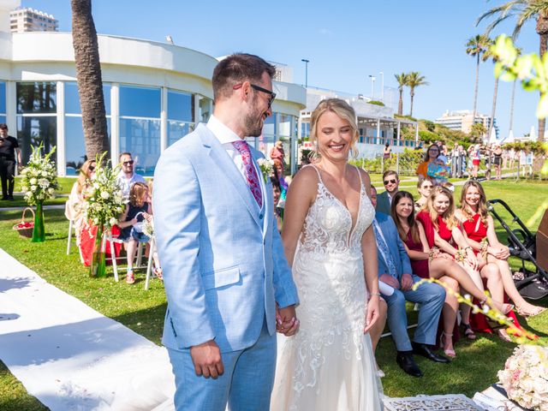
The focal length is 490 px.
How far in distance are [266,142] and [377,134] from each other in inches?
1240

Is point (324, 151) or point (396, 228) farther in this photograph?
point (396, 228)

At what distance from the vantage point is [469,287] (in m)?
5.33

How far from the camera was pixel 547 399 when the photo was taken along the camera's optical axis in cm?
312

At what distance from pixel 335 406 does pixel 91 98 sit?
900cm

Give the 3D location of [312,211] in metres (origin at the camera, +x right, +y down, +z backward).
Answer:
(0.25, 0.04, -3.18)

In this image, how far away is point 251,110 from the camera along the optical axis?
227 cm

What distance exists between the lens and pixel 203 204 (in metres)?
2.11

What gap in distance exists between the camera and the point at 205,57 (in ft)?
80.0

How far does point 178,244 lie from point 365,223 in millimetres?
1585

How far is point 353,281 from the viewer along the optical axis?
3227mm

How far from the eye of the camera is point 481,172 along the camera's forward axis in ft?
107

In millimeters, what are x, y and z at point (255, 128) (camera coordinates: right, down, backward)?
(-87, -366, -2314)

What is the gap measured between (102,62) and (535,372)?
70.2ft

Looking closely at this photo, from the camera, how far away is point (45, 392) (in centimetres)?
395

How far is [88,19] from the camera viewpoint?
10312mm

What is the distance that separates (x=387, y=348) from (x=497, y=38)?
4789mm

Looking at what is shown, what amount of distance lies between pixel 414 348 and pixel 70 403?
3.31m

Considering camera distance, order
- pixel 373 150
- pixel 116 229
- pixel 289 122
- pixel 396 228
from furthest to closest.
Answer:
pixel 373 150
pixel 289 122
pixel 116 229
pixel 396 228

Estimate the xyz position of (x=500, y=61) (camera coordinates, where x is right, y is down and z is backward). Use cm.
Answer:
(41, -26, -89)

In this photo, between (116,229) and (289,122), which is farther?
(289,122)

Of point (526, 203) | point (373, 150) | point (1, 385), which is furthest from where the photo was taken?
point (373, 150)

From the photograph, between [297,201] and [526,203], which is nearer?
[297,201]
